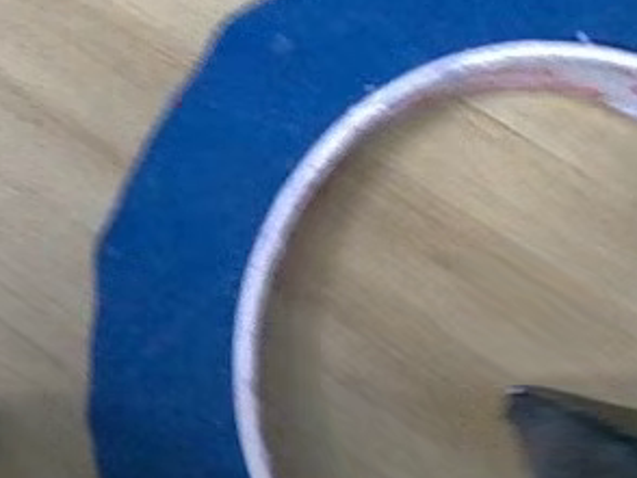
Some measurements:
The estimated depth of the blue tape near (183, 329) from the camera is 4 inches.
The z-distance from the camera to the point at (191, 98) is 4 inches.
In this image, the depth of the point at (274, 251) is roughly 4 inches.
